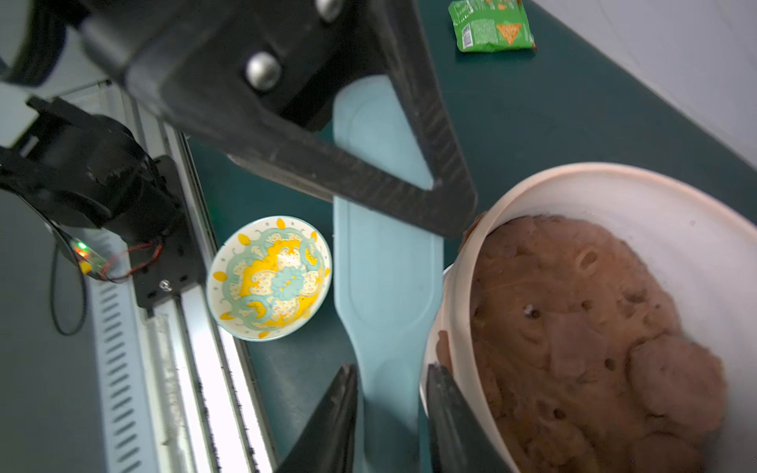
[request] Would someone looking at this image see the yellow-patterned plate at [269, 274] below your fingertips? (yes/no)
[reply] No
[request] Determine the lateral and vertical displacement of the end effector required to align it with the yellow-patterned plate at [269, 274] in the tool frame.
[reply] 0.142 meters left; 0.101 meters down
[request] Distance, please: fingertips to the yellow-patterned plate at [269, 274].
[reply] 0.269 meters
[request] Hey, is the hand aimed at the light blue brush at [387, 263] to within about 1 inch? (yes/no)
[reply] No
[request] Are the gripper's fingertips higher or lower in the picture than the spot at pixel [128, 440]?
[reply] Higher
